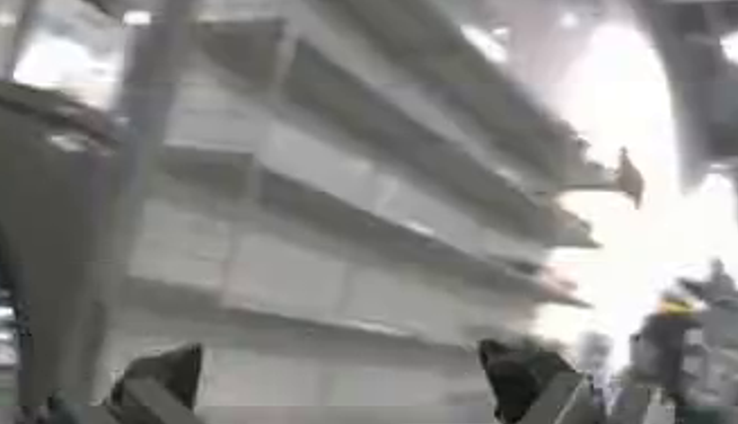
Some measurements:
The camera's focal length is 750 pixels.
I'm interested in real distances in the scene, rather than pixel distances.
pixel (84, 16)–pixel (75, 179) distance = 15 centimetres
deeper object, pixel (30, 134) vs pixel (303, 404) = pixel (303, 404)
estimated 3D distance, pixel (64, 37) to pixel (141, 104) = 148 centimetres
